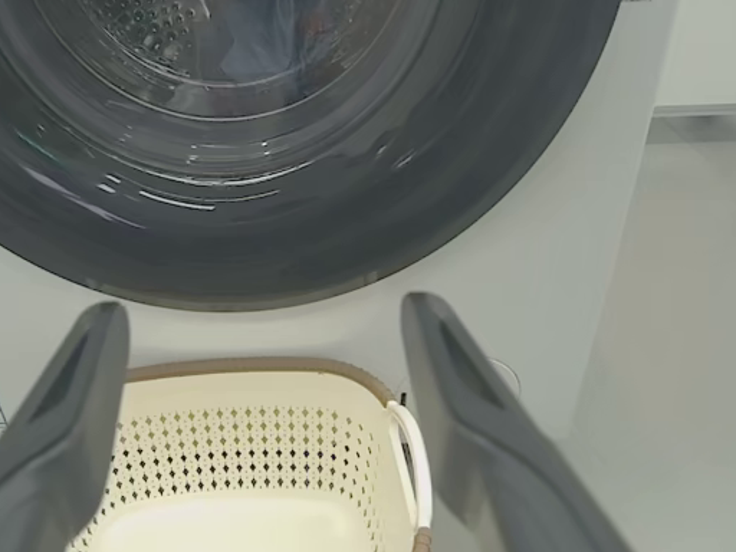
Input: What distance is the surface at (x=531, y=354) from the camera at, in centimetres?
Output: Looks like 64 cm.
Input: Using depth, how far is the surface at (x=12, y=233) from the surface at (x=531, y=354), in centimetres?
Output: 43 cm or so.
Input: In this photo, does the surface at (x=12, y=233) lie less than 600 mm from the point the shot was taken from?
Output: yes
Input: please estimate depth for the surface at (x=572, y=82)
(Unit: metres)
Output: The camera is 0.45 m from the surface at (x=572, y=82).
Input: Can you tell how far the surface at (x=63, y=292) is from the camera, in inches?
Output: 22 in.
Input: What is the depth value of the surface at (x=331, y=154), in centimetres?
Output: 51 cm from the camera.
